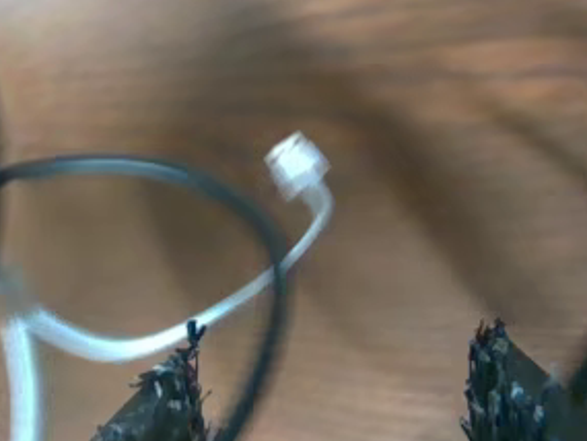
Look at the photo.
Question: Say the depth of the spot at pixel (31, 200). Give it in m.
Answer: 0.398

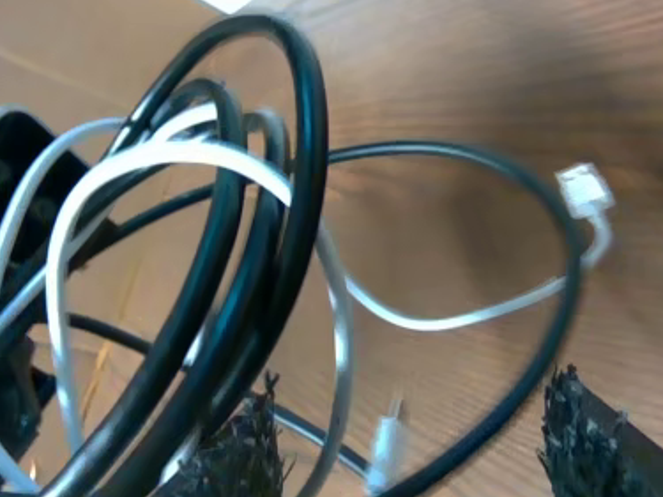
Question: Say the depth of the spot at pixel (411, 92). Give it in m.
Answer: 0.417

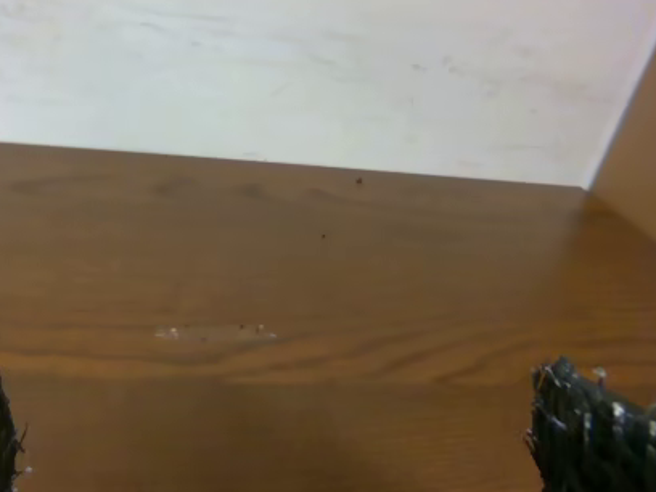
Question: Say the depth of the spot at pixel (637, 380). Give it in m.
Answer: 0.404

